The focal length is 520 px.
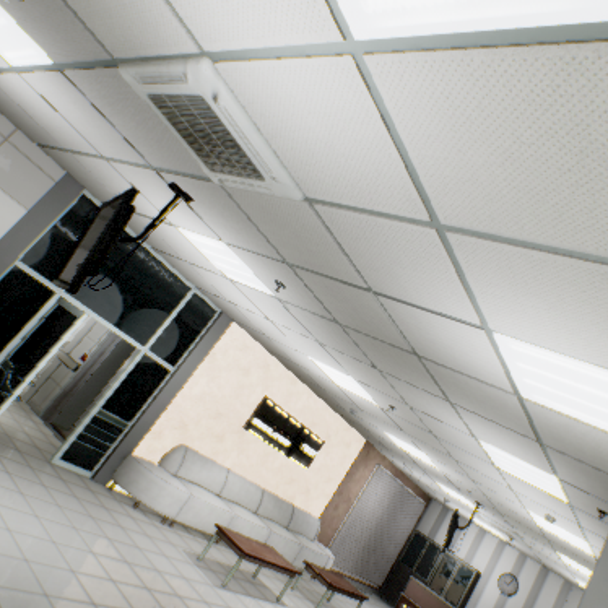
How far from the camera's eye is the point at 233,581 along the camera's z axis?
8.09 m

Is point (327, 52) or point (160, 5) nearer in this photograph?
point (327, 52)

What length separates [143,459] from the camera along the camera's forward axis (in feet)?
29.0

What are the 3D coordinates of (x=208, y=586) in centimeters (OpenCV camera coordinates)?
(-122, 377, 721)

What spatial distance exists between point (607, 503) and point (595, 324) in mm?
3511

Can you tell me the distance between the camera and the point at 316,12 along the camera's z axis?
187 centimetres

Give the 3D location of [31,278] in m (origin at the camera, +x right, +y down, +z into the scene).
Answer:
(-3.51, -0.34, 7.29)

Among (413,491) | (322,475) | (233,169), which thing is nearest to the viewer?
(233,169)

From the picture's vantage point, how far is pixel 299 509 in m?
12.0

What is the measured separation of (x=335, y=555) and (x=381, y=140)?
44.0 feet

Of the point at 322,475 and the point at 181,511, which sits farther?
the point at 322,475

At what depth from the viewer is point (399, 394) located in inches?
255

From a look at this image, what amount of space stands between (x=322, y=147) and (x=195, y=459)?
26.3 ft

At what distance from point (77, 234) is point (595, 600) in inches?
284

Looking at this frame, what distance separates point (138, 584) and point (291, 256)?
161 inches

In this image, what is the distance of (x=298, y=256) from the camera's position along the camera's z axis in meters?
4.30

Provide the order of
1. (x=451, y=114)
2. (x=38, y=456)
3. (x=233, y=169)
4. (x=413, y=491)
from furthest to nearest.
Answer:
(x=413, y=491), (x=38, y=456), (x=233, y=169), (x=451, y=114)

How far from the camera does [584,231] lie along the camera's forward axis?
192 cm

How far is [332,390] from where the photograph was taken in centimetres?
959

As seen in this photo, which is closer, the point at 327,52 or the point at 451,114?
the point at 451,114

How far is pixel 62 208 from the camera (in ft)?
23.7

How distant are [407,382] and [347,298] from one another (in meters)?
1.74

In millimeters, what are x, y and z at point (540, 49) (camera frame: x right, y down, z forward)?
(684, -733, 1419)
